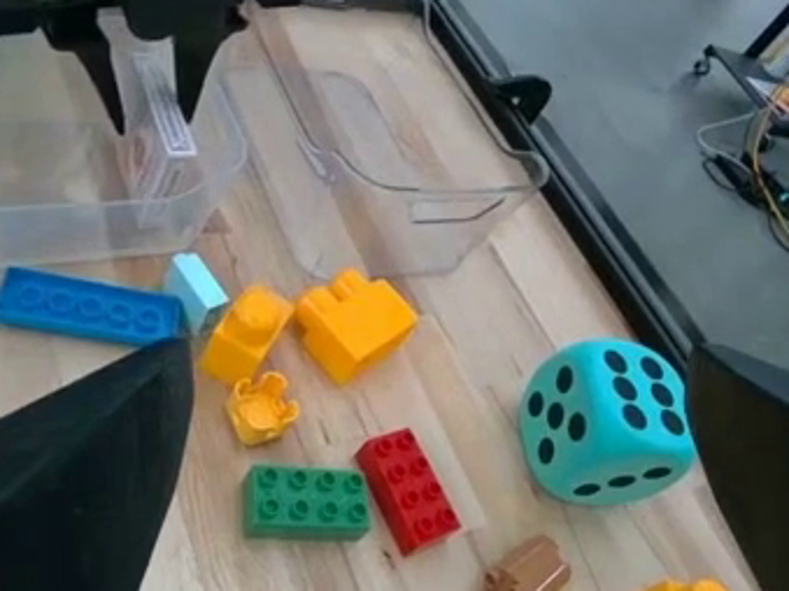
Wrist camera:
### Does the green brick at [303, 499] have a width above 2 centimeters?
yes

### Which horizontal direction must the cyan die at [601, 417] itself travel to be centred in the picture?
left

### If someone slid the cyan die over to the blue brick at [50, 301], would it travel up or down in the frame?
up

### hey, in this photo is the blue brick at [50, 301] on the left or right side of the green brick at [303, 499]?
left

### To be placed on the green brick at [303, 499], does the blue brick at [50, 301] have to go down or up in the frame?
down

